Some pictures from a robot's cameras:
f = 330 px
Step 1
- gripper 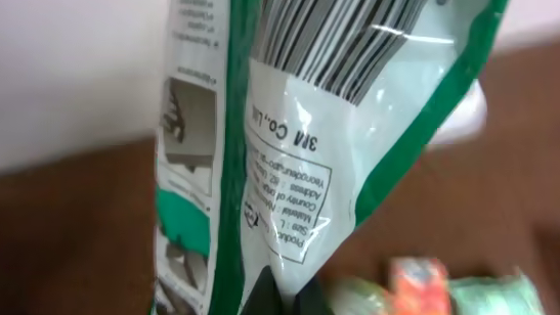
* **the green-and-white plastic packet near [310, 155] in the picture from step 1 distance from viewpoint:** 86 mm.
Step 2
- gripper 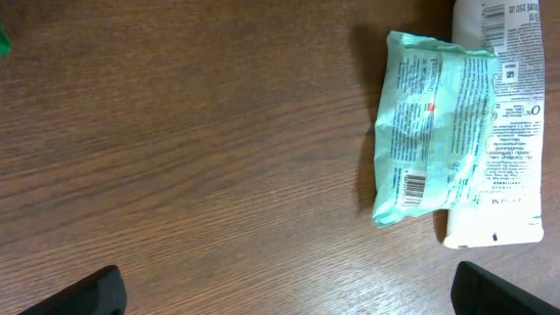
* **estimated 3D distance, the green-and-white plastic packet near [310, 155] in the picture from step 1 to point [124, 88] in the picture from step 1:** 476 mm.
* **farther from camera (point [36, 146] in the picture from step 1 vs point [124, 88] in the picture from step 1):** Point [36, 146] in the picture from step 1.
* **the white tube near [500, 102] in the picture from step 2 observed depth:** 223 mm.
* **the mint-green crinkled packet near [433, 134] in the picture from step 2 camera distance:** 211 mm.
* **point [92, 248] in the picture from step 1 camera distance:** 496 mm.
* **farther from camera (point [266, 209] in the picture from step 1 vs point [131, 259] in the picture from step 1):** Point [131, 259] in the picture from step 1.
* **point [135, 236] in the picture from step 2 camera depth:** 176 mm.
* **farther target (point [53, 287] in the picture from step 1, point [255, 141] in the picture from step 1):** Point [53, 287] in the picture from step 1.
